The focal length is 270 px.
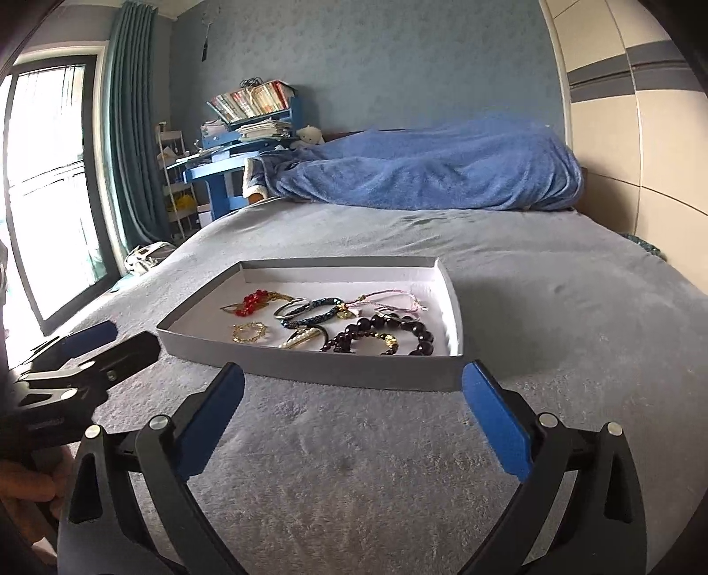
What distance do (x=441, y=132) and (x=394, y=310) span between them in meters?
1.133

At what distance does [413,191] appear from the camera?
92.5cm

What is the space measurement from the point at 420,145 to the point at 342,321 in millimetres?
1038

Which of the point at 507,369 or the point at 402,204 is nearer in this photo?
the point at 507,369

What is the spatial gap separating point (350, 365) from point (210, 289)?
24.0 centimetres

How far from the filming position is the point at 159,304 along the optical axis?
367mm

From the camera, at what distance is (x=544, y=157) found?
707mm

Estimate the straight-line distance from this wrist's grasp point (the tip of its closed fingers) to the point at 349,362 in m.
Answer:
0.062

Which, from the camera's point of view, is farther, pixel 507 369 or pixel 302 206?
pixel 302 206

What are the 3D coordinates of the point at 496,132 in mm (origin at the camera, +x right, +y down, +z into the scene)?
(613, -661, 885)

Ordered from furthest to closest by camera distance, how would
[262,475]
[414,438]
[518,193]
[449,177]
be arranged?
1. [449,177]
2. [518,193]
3. [414,438]
4. [262,475]

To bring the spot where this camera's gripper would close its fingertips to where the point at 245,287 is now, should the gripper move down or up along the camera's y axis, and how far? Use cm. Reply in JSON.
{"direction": "up", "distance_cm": 4.1}

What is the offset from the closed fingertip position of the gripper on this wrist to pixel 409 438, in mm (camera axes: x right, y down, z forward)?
(38, 61, 28)

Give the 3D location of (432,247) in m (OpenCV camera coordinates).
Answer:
(0.156, -0.081, 0.497)

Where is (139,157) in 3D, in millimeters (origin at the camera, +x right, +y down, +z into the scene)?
(-1581, -993, 1397)

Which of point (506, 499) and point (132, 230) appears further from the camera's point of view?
point (132, 230)

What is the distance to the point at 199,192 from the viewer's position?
193.1 cm

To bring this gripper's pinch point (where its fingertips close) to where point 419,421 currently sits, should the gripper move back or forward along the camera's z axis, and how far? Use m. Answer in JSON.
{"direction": "forward", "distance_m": 0.040}

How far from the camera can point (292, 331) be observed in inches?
11.11

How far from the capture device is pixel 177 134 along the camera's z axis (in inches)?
66.71

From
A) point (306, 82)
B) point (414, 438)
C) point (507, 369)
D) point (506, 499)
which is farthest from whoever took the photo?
point (306, 82)

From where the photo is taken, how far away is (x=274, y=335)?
10.95 inches

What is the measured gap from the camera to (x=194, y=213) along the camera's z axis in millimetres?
1986

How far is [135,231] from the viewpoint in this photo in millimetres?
1491

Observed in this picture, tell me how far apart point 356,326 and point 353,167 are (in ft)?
3.052

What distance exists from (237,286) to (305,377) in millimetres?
235

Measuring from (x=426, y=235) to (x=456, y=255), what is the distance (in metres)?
0.123
